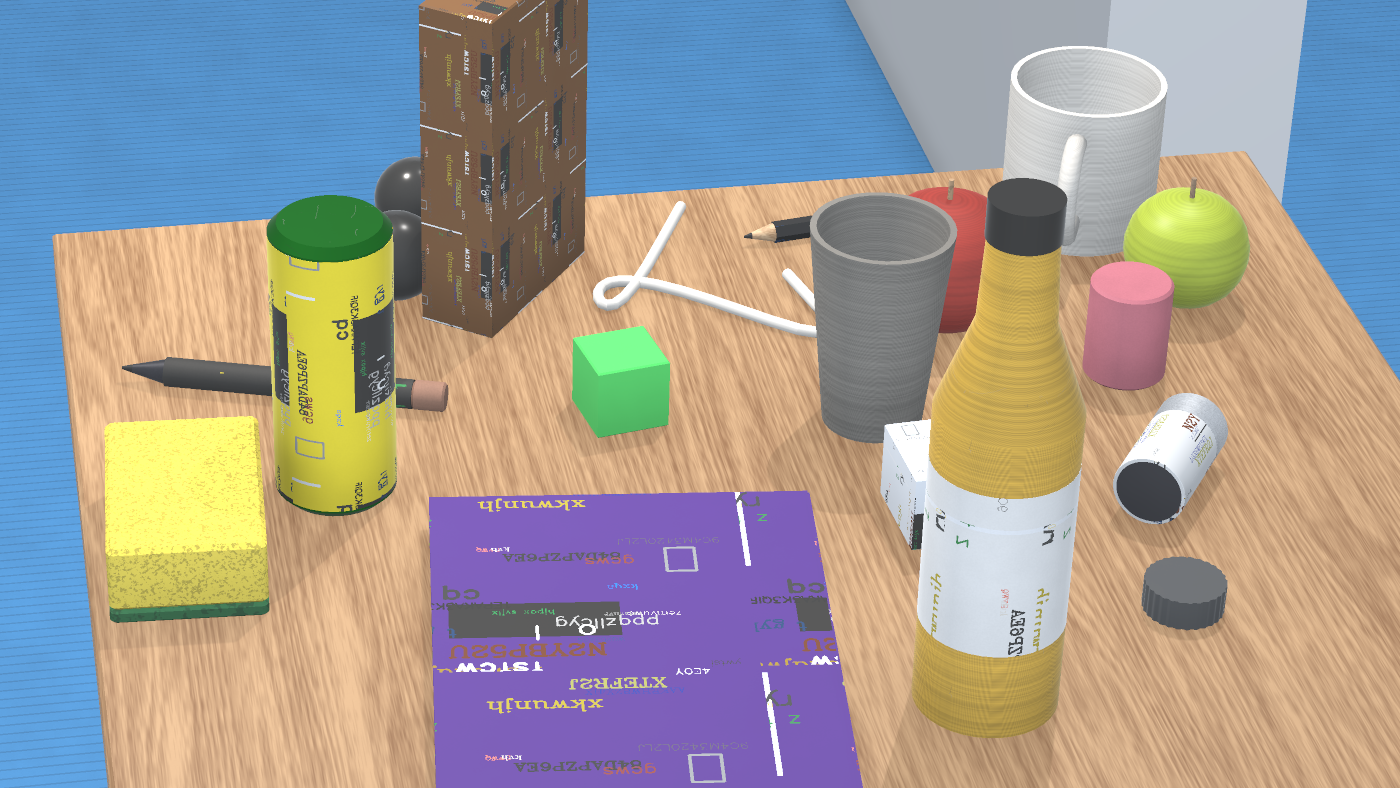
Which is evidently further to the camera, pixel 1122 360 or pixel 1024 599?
pixel 1122 360

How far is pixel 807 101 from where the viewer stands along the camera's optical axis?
352.4cm

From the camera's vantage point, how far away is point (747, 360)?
1742mm

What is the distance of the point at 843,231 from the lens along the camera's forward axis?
167.9 cm

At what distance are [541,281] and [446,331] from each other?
0.188ft

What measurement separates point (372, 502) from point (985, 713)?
297 millimetres

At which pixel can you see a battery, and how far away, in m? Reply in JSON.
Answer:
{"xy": [1170, 458], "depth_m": 1.622}

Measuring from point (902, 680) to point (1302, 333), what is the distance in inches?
13.81

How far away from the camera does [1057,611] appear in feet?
4.861

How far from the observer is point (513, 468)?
1.658 metres

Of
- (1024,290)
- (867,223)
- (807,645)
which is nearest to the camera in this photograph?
(1024,290)

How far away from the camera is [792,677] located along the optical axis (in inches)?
59.41

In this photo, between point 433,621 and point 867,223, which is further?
point 867,223

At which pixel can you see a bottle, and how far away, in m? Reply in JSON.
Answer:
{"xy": [1002, 487], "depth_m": 1.437}

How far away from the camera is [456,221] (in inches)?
68.01

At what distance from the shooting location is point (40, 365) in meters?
3.084

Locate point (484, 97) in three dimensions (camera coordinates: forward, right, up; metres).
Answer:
(1.686, -0.097, 0.134)

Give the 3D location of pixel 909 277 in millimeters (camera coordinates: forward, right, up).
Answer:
(1630, 91, 51)

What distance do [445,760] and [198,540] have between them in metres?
0.159
